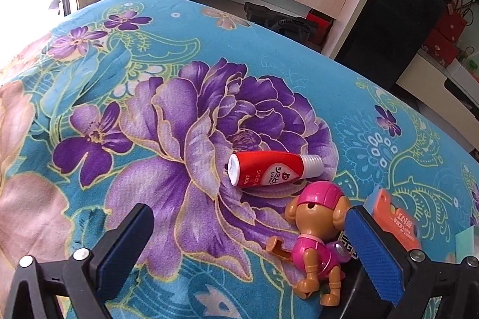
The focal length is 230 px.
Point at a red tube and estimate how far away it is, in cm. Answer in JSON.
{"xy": [262, 167], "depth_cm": 15.2}
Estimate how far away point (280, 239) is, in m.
0.13
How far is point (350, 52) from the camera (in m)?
1.05
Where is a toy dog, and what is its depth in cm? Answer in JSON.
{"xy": [319, 211], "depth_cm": 13.1}
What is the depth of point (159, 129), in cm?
17.0
